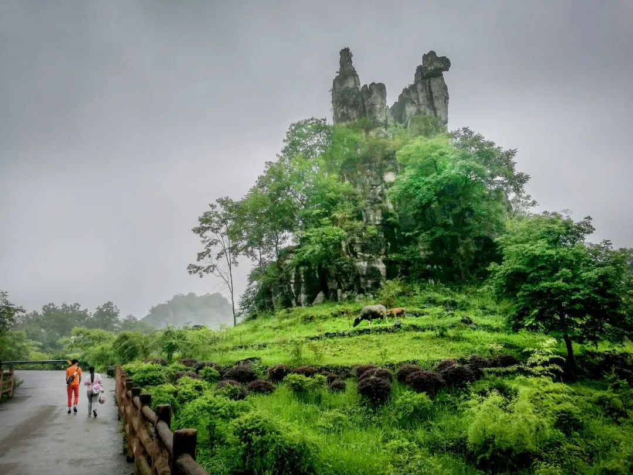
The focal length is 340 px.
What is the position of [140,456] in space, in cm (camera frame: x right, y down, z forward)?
(-262, 327, 505)

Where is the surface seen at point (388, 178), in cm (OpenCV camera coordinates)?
(824, -667, 3853)

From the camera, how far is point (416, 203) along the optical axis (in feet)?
103

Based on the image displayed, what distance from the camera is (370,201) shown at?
3434cm

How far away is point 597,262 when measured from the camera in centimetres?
1136

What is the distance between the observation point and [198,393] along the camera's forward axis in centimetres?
832

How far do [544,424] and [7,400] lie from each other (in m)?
18.7

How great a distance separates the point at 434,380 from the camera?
934 centimetres

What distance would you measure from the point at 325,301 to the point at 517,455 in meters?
24.5

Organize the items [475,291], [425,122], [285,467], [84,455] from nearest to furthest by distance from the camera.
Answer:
[285,467], [84,455], [475,291], [425,122]

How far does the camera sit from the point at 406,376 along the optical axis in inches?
399

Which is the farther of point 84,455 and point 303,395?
point 303,395

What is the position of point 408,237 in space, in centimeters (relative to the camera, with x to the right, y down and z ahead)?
(908, 0, 3350)

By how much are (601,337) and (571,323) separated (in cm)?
193

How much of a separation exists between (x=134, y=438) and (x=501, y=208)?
3177 cm

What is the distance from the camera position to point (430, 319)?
1900 centimetres

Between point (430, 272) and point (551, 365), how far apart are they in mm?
22396

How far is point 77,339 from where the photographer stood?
35438 mm

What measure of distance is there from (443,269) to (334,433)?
25.3 metres

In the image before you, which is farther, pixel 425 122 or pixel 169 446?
pixel 425 122

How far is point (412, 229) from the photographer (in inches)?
1303

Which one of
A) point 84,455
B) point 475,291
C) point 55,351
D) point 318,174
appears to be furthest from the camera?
point 55,351

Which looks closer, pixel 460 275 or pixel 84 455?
pixel 84 455
